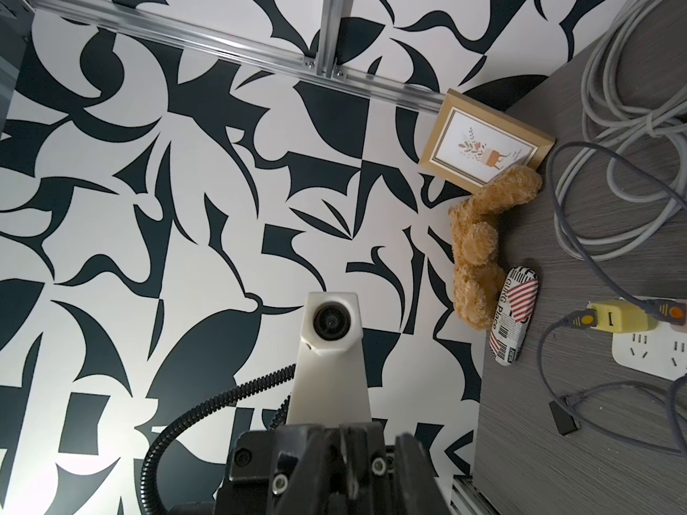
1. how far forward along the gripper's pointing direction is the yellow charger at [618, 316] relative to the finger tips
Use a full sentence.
Ignoring sideways offset, the yellow charger at [618, 316] is ahead of the fingertips along the tool axis by 21.9 centimeters.
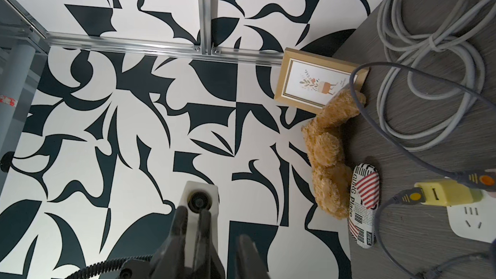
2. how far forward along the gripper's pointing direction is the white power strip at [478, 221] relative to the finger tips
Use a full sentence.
Ignoring sideways offset, the white power strip at [478, 221] is ahead of the fingertips along the tool axis by 14.1 centimeters.
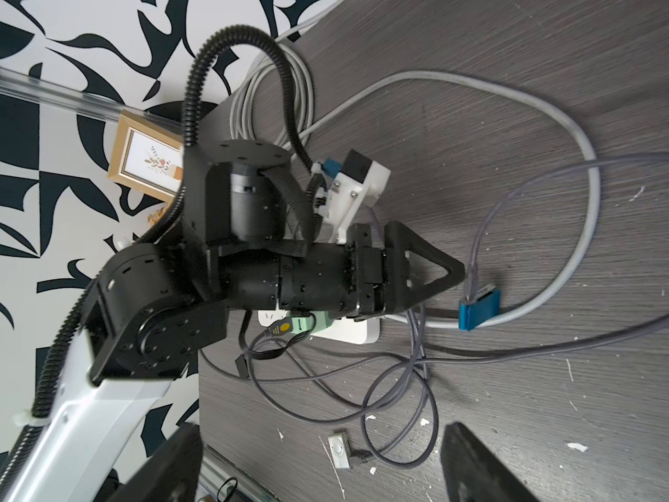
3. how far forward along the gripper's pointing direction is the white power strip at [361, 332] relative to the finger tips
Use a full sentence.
Ignoring sideways offset, the white power strip at [361, 332] is ahead of the fingertips along the tool axis by 24.7 centimeters.
